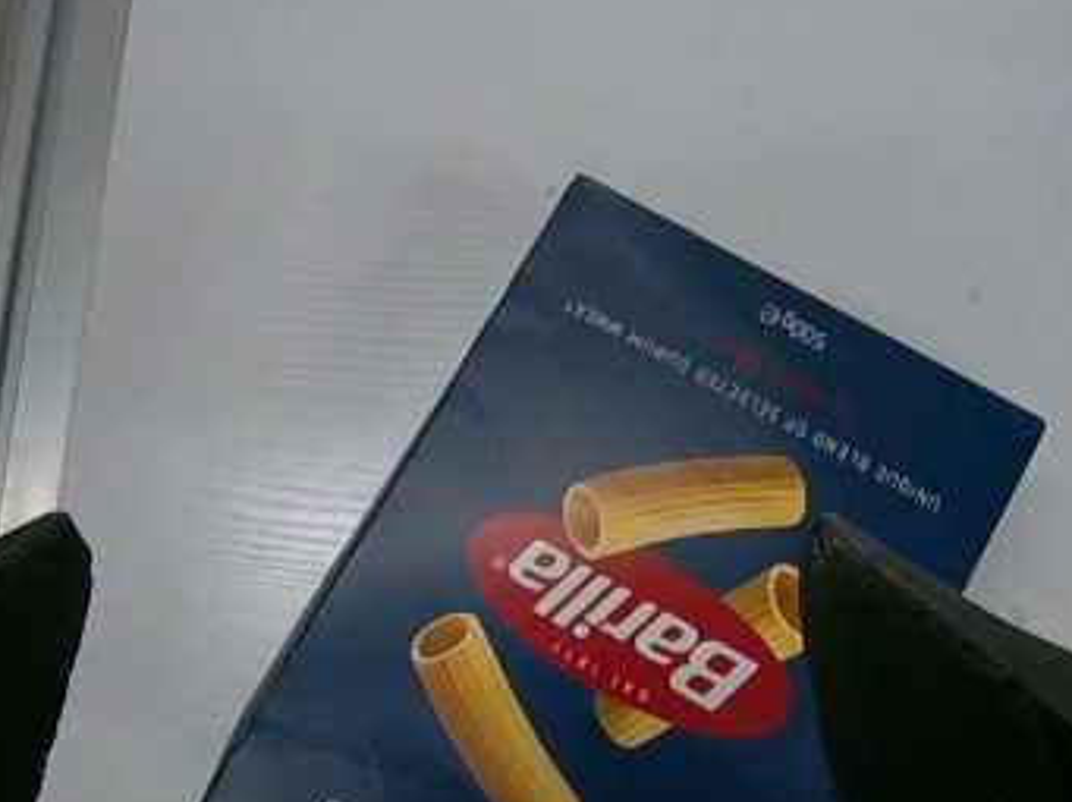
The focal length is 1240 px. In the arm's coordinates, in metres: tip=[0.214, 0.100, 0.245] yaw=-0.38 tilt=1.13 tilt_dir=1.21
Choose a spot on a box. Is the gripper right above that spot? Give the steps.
Box: at (523, 762)
Spot straight below the gripper: (493, 623)
Error right in the image ≈ 0.008 m
Error up in the image ≈ -0.033 m
Image right, in the arm's axes = (cos(yaw), sin(yaw)) = (cos(-0.38), sin(-0.38)) = (0.929, -0.371)
Image up, in the arm's axes = (-sin(yaw), cos(yaw)) = (0.371, 0.929)
Move = error right × image right + error up × image up = 0.008 × (0.929, -0.371) + (-0.033) × (0.371, 0.929) = (-0.005, -0.034) m
Target = tip + move = (0.214, 0.100) + (-0.005, -0.034) = (0.209, 0.066) m
Length of the move = √((-0.005)² + (-0.034)²) = 0.034 m
Lined up (within 0.02 m)? 0.034 ≥ 0.02, so no
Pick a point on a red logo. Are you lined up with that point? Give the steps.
Red logo: at (627, 621)
Spot straight below the gripper: (493, 623)
Error right in the image ≈ 0.033 m
Error up in the image ≈ 0.001 m
Image right, in the arm's axes = (cos(yaw), sin(yaw)) = (cos(-0.38), sin(-0.38)) = (0.929, -0.371)
Image up, in the arm's axes = (-sin(yaw), cos(yaw)) = (0.371, 0.929)
Move = error right × image right + error up × image up = 0.033 × (0.929, -0.371) + 0.001 × (0.371, 0.929) = (0.031, -0.011) m
Target = tip + move = (0.214, 0.100) + (0.031, -0.011) = (0.245, 0.089) m
Length of the move = √(0.031² + (-0.011)²) = 0.033 m
Lined up (within 0.02 m)? 0.033 ≥ 0.02, so no
